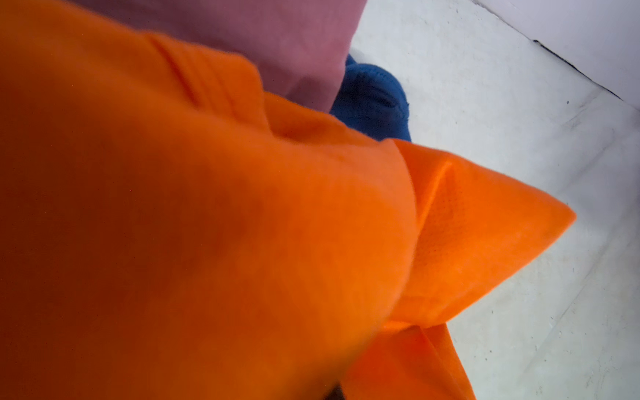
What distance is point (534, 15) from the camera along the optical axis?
230mm

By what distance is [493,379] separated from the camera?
8.10 inches

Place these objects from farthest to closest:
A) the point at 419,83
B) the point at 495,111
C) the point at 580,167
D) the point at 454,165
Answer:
the point at 580,167, the point at 495,111, the point at 419,83, the point at 454,165

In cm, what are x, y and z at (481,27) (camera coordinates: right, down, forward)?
(14.4, -14.5, 22.4)

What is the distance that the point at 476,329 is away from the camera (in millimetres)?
201

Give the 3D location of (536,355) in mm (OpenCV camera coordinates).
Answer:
(190, 127, 233)

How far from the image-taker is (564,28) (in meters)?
0.242

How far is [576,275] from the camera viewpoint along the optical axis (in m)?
0.272

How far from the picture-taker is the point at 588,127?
0.995ft

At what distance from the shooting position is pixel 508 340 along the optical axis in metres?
0.217

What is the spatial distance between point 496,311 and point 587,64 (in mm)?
284

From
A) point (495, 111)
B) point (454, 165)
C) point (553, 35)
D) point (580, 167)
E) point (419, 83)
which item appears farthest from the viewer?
point (580, 167)

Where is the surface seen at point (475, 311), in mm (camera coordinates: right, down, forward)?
(120, 81, 202)

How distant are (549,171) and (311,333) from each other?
0.309 metres

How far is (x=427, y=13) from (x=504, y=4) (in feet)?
0.287

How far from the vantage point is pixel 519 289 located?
0.228m

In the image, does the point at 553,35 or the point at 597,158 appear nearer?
the point at 553,35

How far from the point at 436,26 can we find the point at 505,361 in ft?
0.852

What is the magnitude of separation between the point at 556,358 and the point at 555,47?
0.947 ft

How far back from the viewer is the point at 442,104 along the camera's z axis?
0.196 m

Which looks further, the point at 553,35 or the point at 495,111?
the point at 553,35

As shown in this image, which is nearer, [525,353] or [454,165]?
[454,165]

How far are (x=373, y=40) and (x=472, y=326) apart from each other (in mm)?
212
